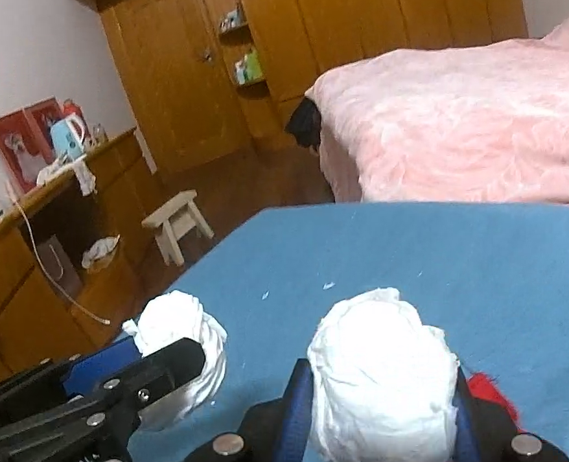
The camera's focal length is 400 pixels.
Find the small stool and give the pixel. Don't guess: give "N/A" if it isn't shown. (176, 225)
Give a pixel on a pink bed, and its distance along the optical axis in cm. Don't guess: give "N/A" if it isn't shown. (558, 122), 57.3 centimetres
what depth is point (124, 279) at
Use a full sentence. The depth of point (124, 279) is 164.0 centimetres.
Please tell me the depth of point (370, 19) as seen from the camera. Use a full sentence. Along the camera's viewing axis, point (370, 19) is 276.0 centimetres out.
